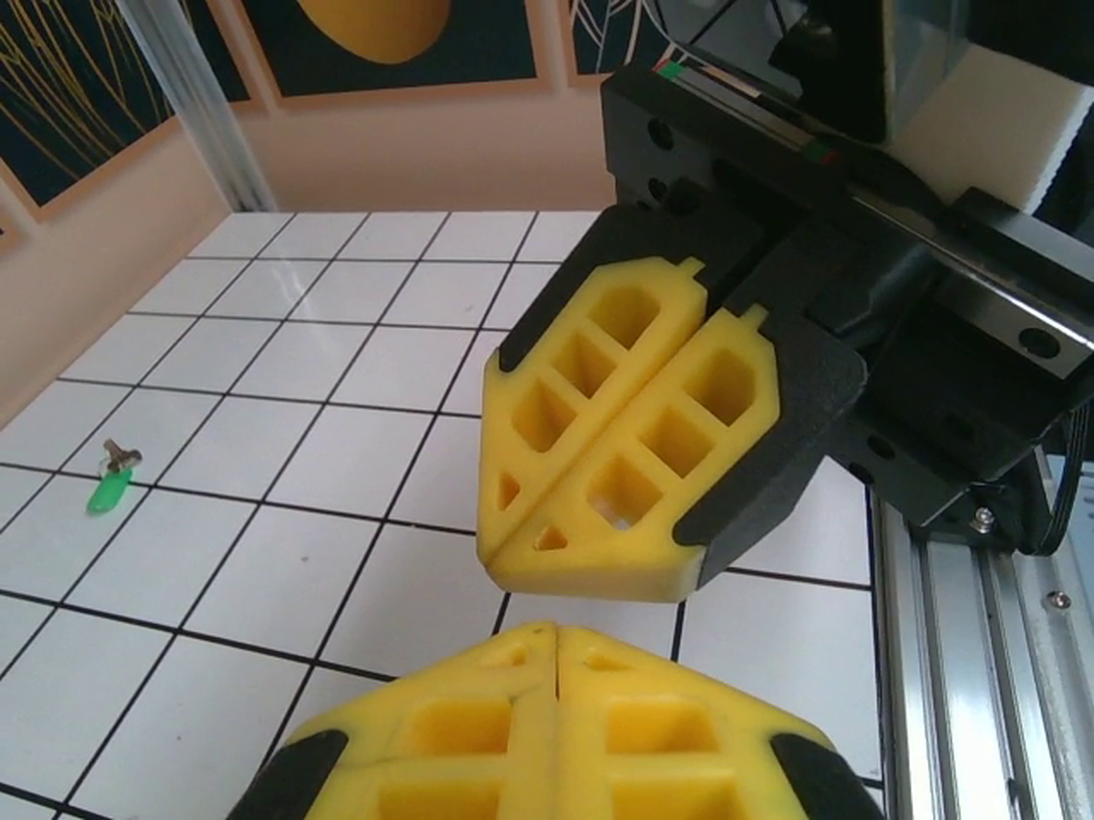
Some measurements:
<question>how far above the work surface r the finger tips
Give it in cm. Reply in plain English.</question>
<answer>The tool tip's height over the work surface is 26.2 cm.</answer>
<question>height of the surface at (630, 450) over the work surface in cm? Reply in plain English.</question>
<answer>The surface at (630, 450) is 26.6 cm above the work surface.</answer>
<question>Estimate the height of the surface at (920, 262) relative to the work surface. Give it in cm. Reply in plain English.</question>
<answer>Measured up from the work surface, the surface at (920, 262) is at 28.5 cm.</answer>
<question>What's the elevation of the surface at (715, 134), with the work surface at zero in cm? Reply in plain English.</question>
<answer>Relative to the work surface, the height of the surface at (715, 134) is 29.7 cm.</answer>
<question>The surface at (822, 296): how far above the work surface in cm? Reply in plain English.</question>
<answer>Relative to the work surface, the height of the surface at (822, 296) is 28.3 cm.</answer>
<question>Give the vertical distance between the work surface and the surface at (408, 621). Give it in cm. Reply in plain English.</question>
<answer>Measured up from the work surface, the surface at (408, 621) is at 0.0 cm.</answer>
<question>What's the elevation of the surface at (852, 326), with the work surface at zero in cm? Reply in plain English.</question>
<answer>The surface at (852, 326) is 28.0 cm above the work surface.</answer>
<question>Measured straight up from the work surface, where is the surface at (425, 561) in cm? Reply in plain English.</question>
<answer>Relative to the work surface, the height of the surface at (425, 561) is 0.0 cm.</answer>
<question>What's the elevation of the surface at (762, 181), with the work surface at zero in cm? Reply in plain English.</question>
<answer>The surface at (762, 181) is 29.2 cm above the work surface.</answer>
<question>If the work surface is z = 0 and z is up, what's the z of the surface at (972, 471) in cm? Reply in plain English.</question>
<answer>Relative to the work surface, the height of the surface at (972, 471) is 23.9 cm.</answer>
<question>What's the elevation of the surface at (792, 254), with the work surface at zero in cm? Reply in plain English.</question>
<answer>Relative to the work surface, the height of the surface at (792, 254) is 28.6 cm.</answer>
